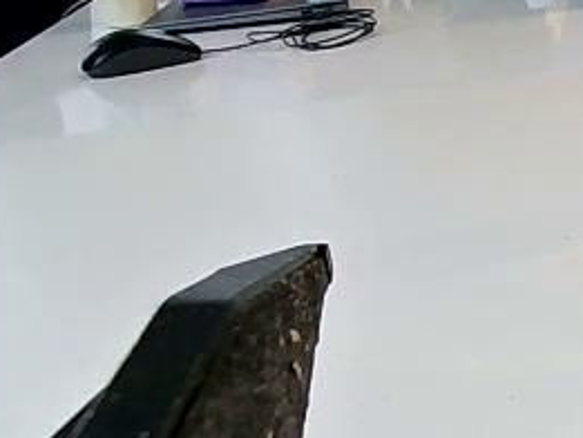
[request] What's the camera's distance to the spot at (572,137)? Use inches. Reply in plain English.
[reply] From where the picture was taken, the spot at (572,137) is about 15.2 inches away.
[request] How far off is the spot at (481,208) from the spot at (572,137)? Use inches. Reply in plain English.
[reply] The Euclidean distance from the spot at (572,137) to the spot at (481,208) measures 4.1 inches.
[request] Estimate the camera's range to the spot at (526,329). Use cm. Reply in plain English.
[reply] From the viewpoint of this photo, the spot at (526,329) is 23.7 centimeters away.
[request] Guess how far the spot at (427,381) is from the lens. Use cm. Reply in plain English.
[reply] In camera coordinates, the spot at (427,381) has a depth of 22.6 centimeters.
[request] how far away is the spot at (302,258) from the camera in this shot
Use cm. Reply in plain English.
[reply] The spot at (302,258) is at a depth of 9.7 centimeters.
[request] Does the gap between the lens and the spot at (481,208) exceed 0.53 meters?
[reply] No.
